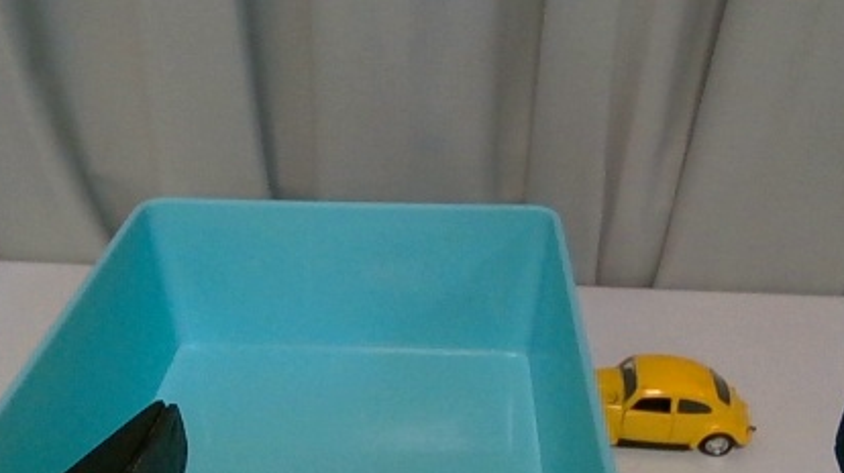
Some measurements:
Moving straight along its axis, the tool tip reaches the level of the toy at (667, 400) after 0.254 m.
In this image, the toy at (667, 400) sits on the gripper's right.
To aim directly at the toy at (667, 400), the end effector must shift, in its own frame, down.
